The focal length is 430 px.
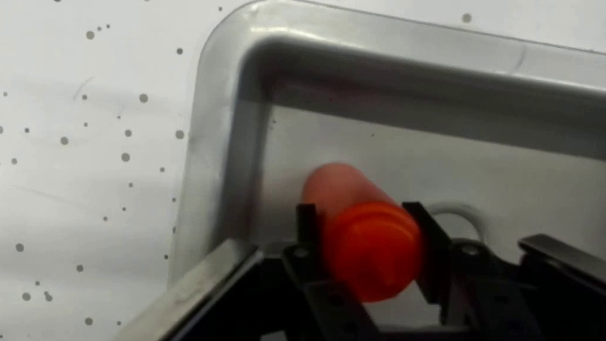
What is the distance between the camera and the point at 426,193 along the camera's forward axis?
21.9cm

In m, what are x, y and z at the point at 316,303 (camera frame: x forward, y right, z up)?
(0.094, 0.003, -0.029)

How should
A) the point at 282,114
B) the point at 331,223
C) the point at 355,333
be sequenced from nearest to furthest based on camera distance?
the point at 355,333, the point at 331,223, the point at 282,114

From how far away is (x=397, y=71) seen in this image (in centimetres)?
17.1

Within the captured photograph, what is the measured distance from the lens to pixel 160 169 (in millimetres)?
151

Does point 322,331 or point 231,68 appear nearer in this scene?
point 322,331

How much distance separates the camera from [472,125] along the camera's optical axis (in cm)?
21.5

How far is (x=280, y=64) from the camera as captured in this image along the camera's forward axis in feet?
0.591

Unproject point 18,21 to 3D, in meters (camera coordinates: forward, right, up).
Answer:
(0.146, -0.097, 0.051)

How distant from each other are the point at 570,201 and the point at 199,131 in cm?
18.6

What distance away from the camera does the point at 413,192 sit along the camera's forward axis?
0.219 m

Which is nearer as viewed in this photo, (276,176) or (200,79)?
(200,79)

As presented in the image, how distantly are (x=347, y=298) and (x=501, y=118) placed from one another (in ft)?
0.505

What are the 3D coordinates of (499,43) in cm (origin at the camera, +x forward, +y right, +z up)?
(15.0, 6.6, 4.3)

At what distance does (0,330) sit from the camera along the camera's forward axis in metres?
0.158

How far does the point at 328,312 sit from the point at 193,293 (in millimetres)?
35

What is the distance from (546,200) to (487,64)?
0.334ft

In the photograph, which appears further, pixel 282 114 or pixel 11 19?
pixel 282 114

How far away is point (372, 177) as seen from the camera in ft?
0.712

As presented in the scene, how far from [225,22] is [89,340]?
4.98 inches

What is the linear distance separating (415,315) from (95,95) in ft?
0.591

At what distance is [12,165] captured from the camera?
0.497 feet

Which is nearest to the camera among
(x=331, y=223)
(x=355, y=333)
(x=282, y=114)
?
(x=355, y=333)
